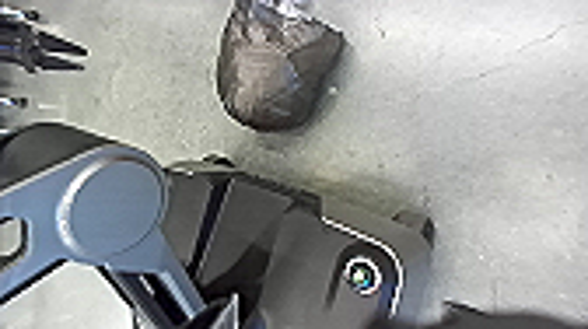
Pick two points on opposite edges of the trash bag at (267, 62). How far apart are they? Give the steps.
True span ≈ 25.3 cm
Endpoints: (221, 41), (320, 87)
Span in the image = √((320 - 221)² + (87 - 41)²) = 109 px
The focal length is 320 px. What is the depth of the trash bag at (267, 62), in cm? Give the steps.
Depth = focal length · true span / span in the image = 320 · 25.3 / 109 = 74.3 cm
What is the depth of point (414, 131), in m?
0.724
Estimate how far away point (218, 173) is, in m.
0.749
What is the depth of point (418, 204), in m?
0.712
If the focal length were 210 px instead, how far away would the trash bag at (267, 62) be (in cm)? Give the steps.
Depth = focal length · true span / span in the image = 210 · 25.3 / 109 = 48.7 cm
